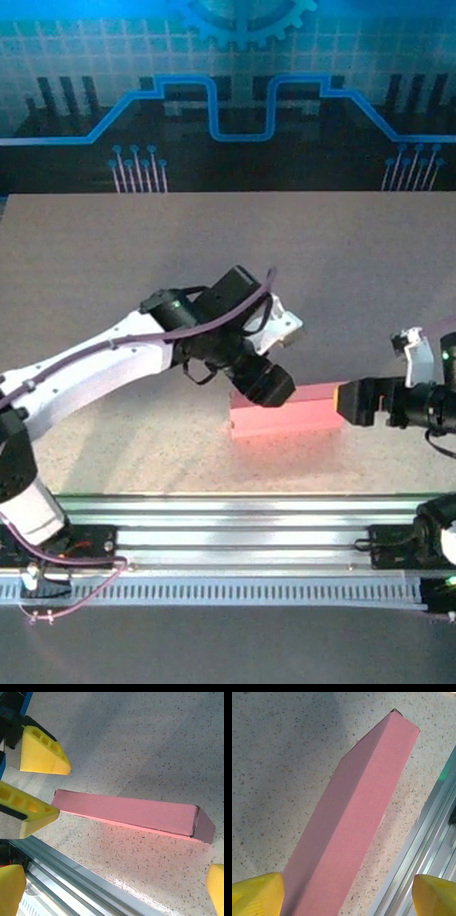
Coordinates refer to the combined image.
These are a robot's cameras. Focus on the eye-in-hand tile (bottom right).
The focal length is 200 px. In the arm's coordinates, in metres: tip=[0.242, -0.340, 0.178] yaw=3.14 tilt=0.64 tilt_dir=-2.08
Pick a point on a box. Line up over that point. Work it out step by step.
Box: at (356, 814)
Where the gripper would land: (331, 870)
Error right in the picture ≈ 0.018 m
Error up in the picture ≈ 0.036 m
Picture right, in the arm's axes = (cos(yaw), sin(yaw)) = (cos(3.14), sin(3.14)) = (-1.000, 0.002)
Picture up, in the arm's axes = (-sin(yaw), cos(yaw)) = (-0.002, -1.000)
Move = error right · picture right + error up · picture up = 0.018 · (-1.000, 0.002) + 0.036 · (-0.002, -1.000) = (-0.018, -0.036) m
Target = tip + move = (0.242, -0.340) + (-0.018, -0.036) = (0.224, -0.376) m
Distance to move = √((-0.018)² + (-0.036)²) = 0.040 m
Lined up already (within 0.02 m)? 0.040 ≥ 0.02, so no
